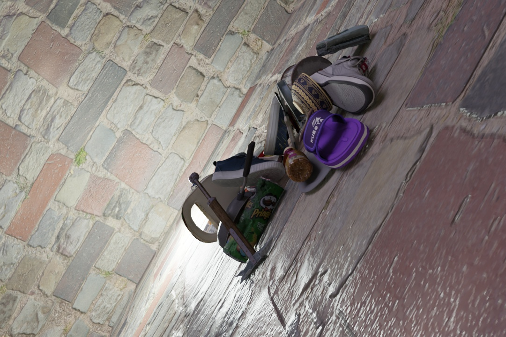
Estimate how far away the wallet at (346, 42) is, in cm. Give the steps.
Opposite edges: (316, 48), (369, 31)
Physical size across the line of sight: about 15.0 cm
Size in pixels = sqrt((369 - 316)^2 + (48 - 31)^2) = 56 px
Focal length: about 430 px
Distance = focal length * physical size / size in pixels = 430 * 15.0 / 56 = 115.2 cm
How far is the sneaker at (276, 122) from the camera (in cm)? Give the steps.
Opposite edges: (276, 97), (267, 155)
Physical size across the line of sight: about 17.1 cm
Size in pixels = sqrt((276 - 267)^2 + (155 - 97)^2) = 59 px
Distance = focal length * physical size / size in pixels = 430 * 17.1 / 59 = 124.6 cm
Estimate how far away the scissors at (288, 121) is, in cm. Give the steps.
Opposite edges: (279, 93), (294, 148)
Physical size across the line of sight: about 15.6 cm
Size in pixels = sqrt((294 - 279)^2 + (148 - 93)^2) = 57 px
Distance = focal length * physical size / size in pixels = 430 * 15.6 / 57 = 117.7 cm
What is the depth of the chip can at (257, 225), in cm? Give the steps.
Opposite edges: (273, 182), (232, 259)
Physical size across the line of sight: about 22.5 cm
Size in pixels = sqrt((273 - 232)^2 + (259 - 182)^2) = 87 px
Distance = focal length * physical size / size in pixels = 430 * 22.5 / 87 = 111.2 cm
